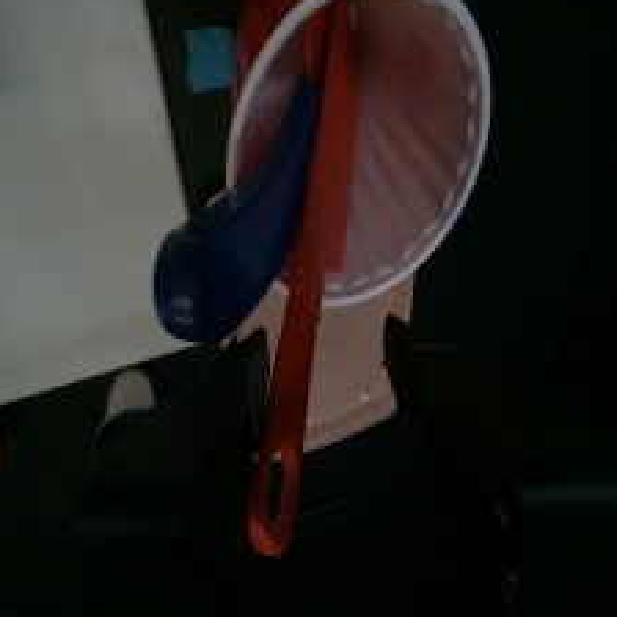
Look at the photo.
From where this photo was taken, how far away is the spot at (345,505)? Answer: about 19.0in
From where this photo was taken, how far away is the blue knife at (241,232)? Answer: about 4.8in
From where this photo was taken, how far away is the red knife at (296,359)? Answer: about 5.2in
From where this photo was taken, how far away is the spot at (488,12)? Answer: about 9.5in
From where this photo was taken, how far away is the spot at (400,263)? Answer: about 7.0in
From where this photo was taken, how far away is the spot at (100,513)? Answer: about 2.8in
